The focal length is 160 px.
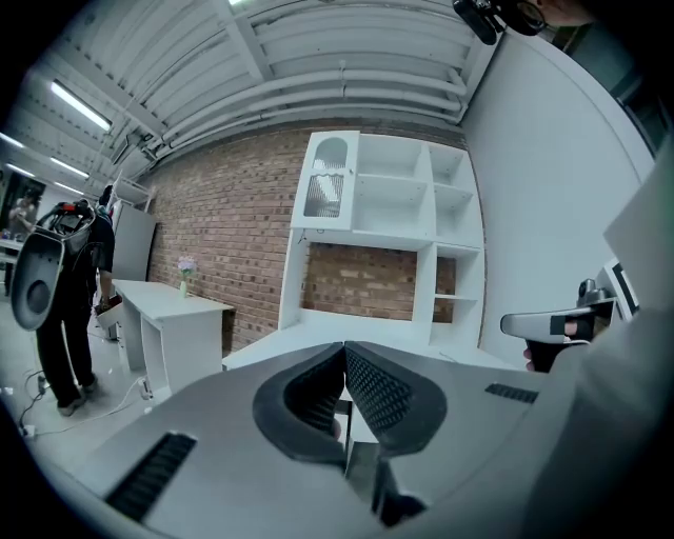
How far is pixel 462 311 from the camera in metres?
0.733

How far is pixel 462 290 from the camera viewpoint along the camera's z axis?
76.2cm

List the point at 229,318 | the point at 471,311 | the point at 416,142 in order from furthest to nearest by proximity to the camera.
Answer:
the point at 229,318 → the point at 416,142 → the point at 471,311

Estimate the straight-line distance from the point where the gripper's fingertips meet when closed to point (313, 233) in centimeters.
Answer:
73.1

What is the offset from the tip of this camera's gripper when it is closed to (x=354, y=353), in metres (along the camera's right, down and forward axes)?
(0.003, 0.001, -0.017)

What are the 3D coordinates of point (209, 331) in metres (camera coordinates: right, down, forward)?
(-0.818, 0.405, 0.811)

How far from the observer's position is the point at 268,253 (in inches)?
42.28

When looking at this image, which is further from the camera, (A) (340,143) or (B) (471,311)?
(A) (340,143)

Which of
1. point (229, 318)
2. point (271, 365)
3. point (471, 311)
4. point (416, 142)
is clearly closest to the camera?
point (271, 365)

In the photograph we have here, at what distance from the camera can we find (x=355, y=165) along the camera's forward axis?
73.1 centimetres

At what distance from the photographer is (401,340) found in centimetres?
72.7

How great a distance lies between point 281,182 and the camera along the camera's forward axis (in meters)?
1.123

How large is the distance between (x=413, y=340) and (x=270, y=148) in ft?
5.971

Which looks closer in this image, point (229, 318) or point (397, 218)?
point (397, 218)

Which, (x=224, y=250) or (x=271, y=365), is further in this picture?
(x=224, y=250)

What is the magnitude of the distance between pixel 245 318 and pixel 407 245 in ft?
3.875

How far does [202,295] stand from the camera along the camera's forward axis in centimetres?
109.7

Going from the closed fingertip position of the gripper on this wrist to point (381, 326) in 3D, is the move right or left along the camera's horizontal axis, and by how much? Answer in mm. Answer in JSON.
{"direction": "right", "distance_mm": 249}

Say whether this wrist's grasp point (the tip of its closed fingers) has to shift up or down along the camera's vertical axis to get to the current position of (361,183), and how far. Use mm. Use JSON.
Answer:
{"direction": "up", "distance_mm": 522}

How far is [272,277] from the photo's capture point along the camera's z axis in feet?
3.459

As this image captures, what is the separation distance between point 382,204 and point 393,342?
2.646ft

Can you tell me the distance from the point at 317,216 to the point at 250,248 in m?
0.669

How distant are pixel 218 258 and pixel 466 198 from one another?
1786 mm

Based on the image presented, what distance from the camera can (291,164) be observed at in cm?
113.4

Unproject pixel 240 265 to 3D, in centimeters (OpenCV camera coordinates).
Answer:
(-72.7, -1.5, 108.7)

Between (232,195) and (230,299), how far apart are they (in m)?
0.884

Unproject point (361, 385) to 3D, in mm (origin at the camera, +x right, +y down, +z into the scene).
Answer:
(15, 73, 84)
